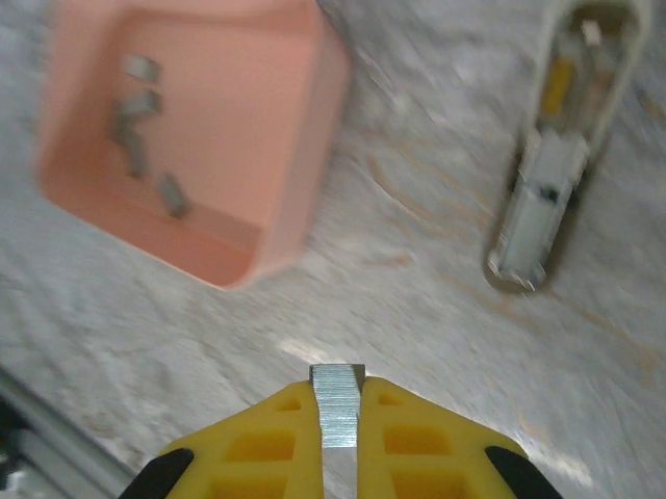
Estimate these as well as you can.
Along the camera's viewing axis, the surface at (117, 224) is 227 millimeters out.
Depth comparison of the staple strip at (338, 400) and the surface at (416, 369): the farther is the surface at (416, 369).
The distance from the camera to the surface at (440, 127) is 176 millimeters.
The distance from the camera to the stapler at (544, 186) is 140 millimeters.
